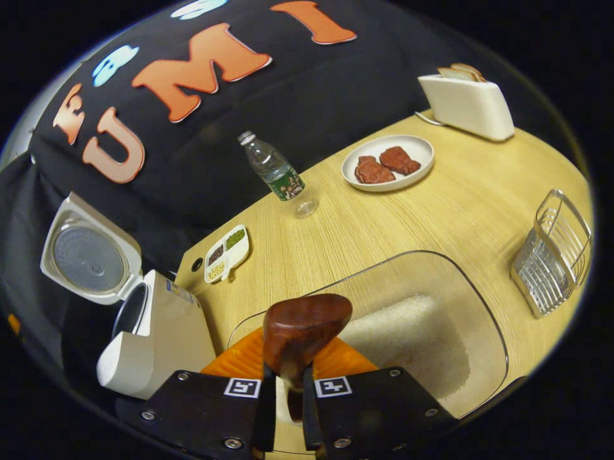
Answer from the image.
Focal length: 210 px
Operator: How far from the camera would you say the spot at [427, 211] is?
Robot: Around 10.8 in
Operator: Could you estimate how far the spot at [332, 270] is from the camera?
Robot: Around 11.9 in
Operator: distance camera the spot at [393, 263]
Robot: Around 9.8 in
